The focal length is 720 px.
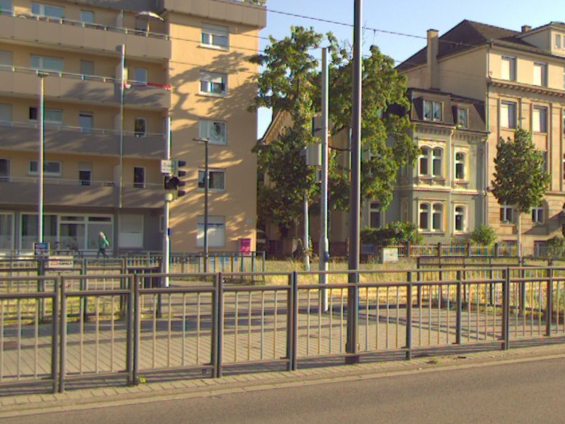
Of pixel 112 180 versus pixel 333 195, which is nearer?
pixel 112 180

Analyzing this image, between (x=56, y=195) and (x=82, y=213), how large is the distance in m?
2.59

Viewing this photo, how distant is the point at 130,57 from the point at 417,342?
3771 centimetres

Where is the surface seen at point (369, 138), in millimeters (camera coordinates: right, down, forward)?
(5048, -4024, 40785)

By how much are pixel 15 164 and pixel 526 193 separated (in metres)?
26.6

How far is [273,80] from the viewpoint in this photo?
149 ft

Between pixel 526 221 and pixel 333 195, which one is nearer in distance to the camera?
pixel 333 195

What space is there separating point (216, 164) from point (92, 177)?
710 cm

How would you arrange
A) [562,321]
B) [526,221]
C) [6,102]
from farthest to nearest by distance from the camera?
1. [526,221]
2. [6,102]
3. [562,321]

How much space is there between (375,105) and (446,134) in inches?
503

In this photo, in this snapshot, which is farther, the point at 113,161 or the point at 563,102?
the point at 563,102

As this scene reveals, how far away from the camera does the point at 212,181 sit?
1720 inches

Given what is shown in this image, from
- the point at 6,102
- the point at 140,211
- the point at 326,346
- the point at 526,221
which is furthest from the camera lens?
the point at 526,221

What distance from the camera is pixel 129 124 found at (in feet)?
139

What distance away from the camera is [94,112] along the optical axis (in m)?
41.7

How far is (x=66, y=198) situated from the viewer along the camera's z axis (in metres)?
39.5

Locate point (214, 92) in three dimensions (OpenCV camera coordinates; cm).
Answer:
(-399, -685, 4338)

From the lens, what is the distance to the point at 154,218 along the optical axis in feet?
141

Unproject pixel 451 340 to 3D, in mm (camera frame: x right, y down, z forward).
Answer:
(1922, 1409, 7995)

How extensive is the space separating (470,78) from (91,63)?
29646 mm

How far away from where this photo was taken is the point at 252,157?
4452 cm

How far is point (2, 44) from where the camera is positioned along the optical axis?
39599mm

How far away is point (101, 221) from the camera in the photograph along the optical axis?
138 feet
